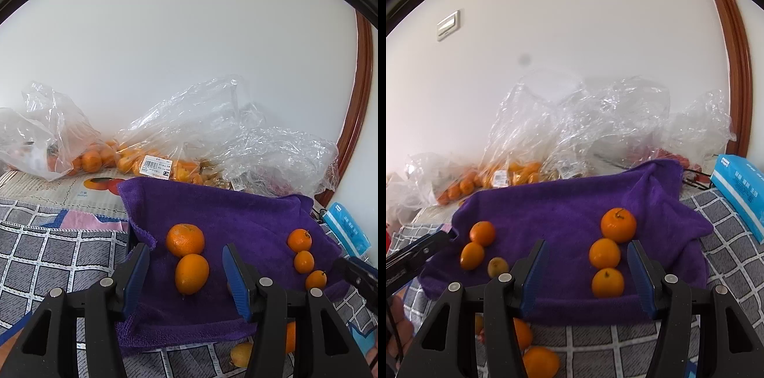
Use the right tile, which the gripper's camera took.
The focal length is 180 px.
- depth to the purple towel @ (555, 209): 28.5 centimetres
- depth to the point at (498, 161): 38.2 centimetres
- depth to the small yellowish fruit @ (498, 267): 17.7 centimetres
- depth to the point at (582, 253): 20.3 centimetres
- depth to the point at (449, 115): 39.8 centimetres
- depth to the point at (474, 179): 41.7 centimetres
